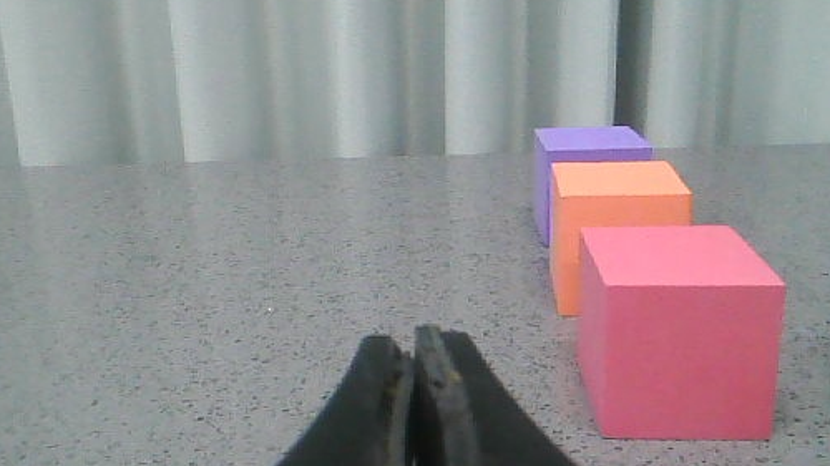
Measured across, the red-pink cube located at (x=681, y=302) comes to 7.5 cm.
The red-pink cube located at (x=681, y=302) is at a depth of 27.9 cm.
